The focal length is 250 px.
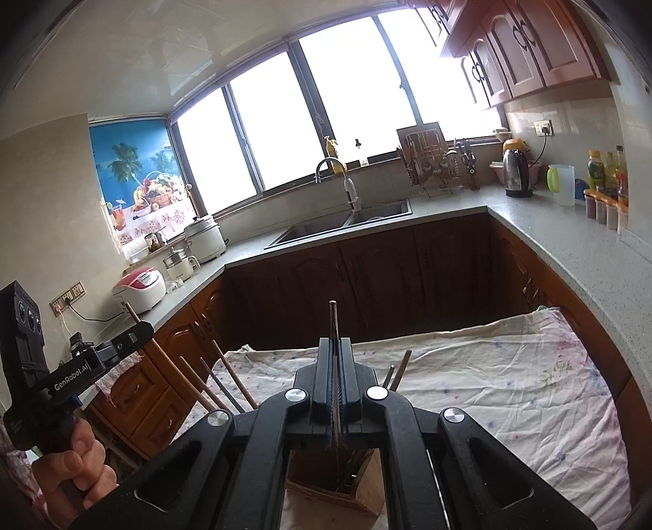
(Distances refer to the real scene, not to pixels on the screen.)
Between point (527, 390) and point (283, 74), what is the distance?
86.44 inches

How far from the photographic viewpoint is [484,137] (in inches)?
49.43

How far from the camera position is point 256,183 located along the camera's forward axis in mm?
1891

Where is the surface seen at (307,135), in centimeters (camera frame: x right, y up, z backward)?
(-17.9, 107.1, -164.9)

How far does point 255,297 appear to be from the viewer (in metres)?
1.466

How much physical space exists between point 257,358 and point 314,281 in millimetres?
787

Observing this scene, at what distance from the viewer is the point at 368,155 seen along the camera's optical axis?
1574mm

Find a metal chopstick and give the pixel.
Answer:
[333,318]

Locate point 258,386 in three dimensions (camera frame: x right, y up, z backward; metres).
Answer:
(-0.156, -0.226, -0.484)

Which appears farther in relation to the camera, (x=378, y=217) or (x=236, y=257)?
(x=236, y=257)

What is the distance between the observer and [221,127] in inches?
67.41

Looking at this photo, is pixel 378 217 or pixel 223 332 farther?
pixel 223 332

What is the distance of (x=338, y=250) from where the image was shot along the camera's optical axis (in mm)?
1196

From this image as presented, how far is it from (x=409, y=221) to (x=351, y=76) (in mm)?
1254

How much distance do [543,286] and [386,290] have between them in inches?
31.48

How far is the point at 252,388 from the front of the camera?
0.481 metres

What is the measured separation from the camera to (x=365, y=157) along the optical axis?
5.037 ft

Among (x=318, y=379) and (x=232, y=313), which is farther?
(x=232, y=313)
